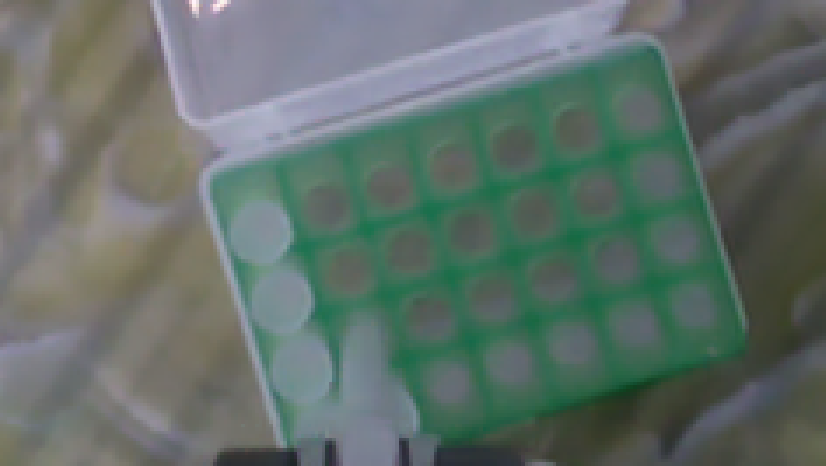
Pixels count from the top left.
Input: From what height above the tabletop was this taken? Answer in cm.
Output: 53.2 centimetres
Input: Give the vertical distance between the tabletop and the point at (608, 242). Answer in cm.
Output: 13.4 centimetres
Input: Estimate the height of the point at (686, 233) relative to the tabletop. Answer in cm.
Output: 13.5 centimetres
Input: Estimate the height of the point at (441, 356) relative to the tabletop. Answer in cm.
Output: 13.3 centimetres
